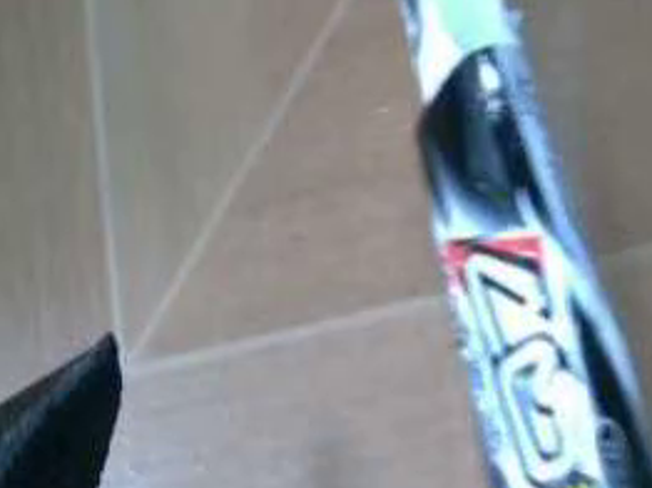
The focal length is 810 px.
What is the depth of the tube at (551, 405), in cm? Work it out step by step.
Actual span ≈ 3.6 cm
Edge pixels: (480, 428), (639, 378)
Apparent span = √((639 - 480)² + (428 - 378)²) = 167 px
Depth = focal length × actual span / apparent span = 810 × 3.6 / 167 = 17.5 cm
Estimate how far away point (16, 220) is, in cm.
21.2
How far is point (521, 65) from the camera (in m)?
0.186
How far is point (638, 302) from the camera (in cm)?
21.8
